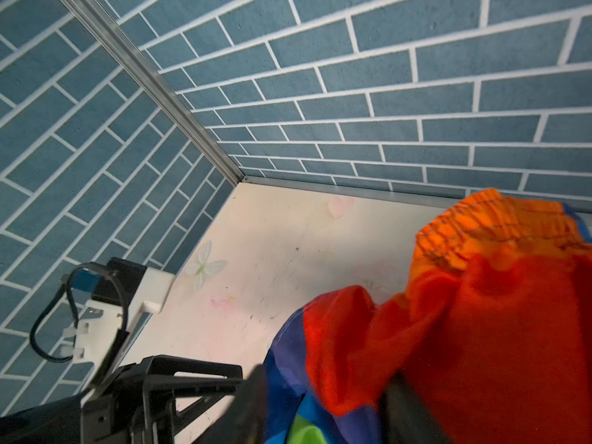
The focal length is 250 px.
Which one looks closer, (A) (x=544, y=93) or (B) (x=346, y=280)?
(A) (x=544, y=93)

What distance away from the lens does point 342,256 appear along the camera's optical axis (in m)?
0.413

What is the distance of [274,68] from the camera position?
36.6 centimetres

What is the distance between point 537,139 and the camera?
0.836 ft

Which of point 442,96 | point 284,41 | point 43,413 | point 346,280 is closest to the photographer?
point 43,413

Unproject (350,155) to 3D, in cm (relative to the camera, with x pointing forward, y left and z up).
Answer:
(43.2, -9.9, 10.8)

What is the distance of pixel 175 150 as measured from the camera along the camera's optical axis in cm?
59.3

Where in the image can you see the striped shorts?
(497, 327)

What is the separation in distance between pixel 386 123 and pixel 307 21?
0.151 m

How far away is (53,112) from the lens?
17.65 inches

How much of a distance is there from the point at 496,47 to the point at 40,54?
0.618 m

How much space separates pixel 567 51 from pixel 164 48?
0.536 m

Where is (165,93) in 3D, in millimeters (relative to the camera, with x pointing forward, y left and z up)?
(544, 262, 245)

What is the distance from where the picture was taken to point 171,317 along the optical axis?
52.2 cm

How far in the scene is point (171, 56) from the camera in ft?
1.512

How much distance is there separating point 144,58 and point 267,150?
267mm

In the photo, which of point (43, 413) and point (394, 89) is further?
point (394, 89)

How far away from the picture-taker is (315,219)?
48.3 cm
